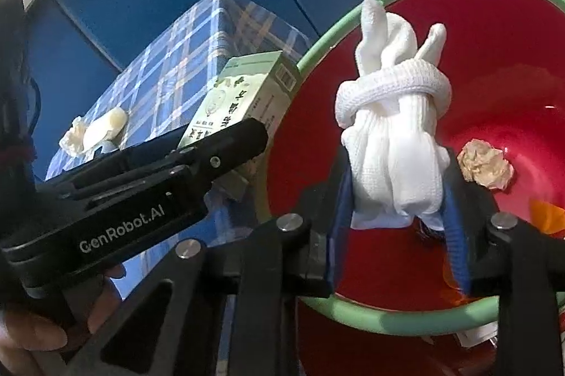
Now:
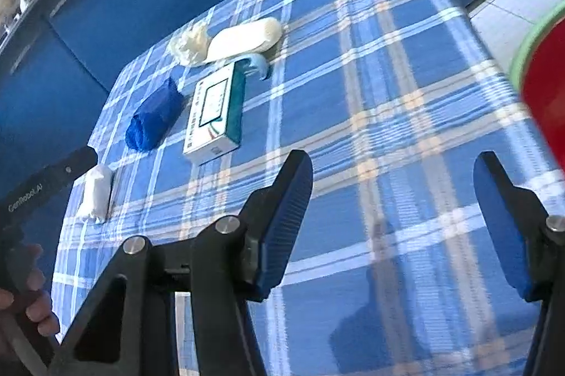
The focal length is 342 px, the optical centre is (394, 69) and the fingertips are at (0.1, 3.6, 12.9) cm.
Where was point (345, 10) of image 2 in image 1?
[160, 91]
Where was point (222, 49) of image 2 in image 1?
[89, 139]
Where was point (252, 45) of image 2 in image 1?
[103, 135]
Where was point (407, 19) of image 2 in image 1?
[189, 93]
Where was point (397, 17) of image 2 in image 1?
[185, 92]
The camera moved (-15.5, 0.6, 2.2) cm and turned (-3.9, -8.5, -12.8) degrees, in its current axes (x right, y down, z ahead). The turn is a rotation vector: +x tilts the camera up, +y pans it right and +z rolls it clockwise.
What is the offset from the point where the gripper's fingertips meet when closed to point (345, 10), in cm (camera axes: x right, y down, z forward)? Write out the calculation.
Same point in image 1: (160, 91)
Lens distortion: too large to triangulate
Depth ≈ 31.7 cm
Right of the camera = (x − centre x) × depth / focal length = (345 − 394) × 31.7 / 342 = -4.5 cm
Down from the camera = (y − centre y) × depth / focal length = (10 − 69) × 31.7 / 342 = -5.5 cm
From the fingertips = (right, down, depth) − fingertips = (-4.5, -5.5, 31.7) − (0.1, 3.6, 12.9) = (-4.6, -9.1, 18.8) cm
If I closed now, would that point be between the fingertips? no
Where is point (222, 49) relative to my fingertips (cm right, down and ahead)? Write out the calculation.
Same point in image 1: (89, 139)
Lens distortion: too large to triangulate
Depth ≈ 31.4 cm
Right of the camera ≈ -17.4 cm
Down from the camera ≈ -2.1 cm
From the fingertips = (right, down, depth) − fingertips = (-17.4, -2.1, 31.4) − (0.1, 3.6, 12.9) = (-17.5, -5.7, 18.5) cm
If I closed now, would that point be between the fingertips? no
